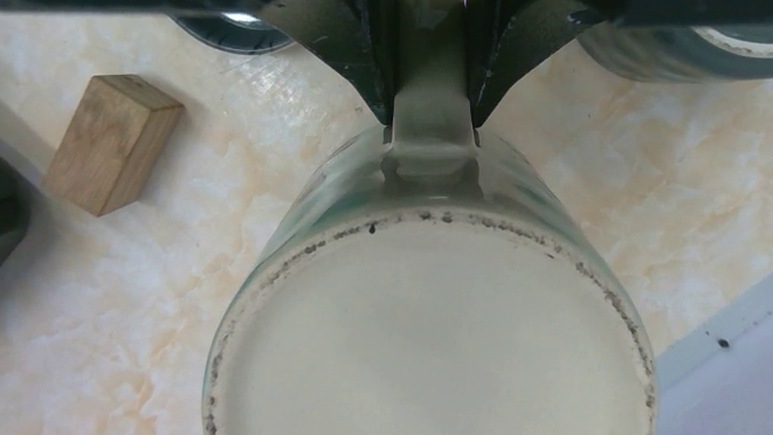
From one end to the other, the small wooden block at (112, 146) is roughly 6.6 cm.
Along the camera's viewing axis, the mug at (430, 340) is 7.7 cm out.
